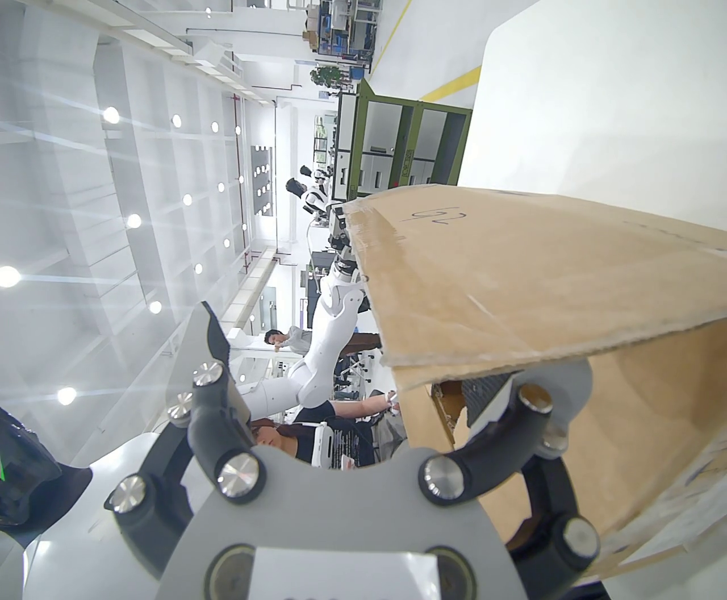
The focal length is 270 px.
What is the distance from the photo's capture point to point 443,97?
2.072 meters

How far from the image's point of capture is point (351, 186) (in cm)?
181.4

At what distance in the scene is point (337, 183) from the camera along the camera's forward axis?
6.569 feet

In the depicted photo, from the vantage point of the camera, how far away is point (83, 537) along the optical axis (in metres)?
0.302

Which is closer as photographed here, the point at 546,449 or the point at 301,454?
the point at 546,449

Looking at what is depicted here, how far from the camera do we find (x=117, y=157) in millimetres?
3957

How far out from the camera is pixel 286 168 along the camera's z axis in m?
6.547

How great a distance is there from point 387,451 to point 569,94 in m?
1.143

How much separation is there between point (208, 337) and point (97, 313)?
5546 millimetres

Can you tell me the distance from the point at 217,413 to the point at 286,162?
7.330 meters

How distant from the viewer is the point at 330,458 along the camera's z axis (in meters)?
1.005

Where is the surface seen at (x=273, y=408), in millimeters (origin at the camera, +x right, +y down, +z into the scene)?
(-199, 293, 667)

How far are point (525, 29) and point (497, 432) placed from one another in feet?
2.009

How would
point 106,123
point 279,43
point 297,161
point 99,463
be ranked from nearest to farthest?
1. point 99,463
2. point 106,123
3. point 279,43
4. point 297,161

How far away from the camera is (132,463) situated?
15.83 inches

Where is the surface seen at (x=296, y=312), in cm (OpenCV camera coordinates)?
(-145.8, 57.6, 685.2)

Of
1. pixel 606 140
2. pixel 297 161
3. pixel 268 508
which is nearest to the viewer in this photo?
pixel 268 508

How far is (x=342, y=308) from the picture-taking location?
2.005 ft

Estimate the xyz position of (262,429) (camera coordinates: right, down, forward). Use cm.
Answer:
(-36.8, 56.6, 108.4)

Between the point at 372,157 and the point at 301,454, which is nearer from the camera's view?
the point at 301,454

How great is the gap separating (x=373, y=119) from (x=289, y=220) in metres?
5.445

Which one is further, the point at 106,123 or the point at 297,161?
the point at 297,161

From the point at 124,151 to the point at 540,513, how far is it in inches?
231.03
